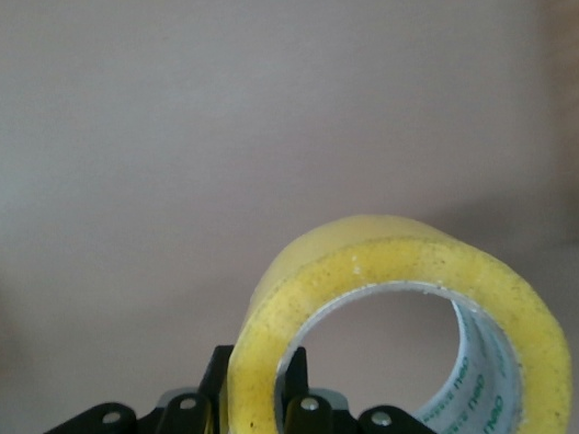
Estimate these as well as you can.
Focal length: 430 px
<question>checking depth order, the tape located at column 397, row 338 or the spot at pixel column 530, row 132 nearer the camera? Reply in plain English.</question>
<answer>Depth-wise, of the tape located at column 397, row 338 and the spot at pixel column 530, row 132, the nearer is the spot at pixel column 530, row 132.</answer>
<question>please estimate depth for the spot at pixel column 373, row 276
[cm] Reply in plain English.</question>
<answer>From the viewpoint of this photo, the spot at pixel column 373, row 276 is 12 cm away.</answer>
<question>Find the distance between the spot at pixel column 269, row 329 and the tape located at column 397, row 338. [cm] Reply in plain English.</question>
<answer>The estimated distance from the tape located at column 397, row 338 to the spot at pixel column 269, row 329 is 27 cm.</answer>
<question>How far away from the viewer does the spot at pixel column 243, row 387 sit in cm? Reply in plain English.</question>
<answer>The spot at pixel column 243, row 387 has a depth from the camera of 13 cm.</answer>
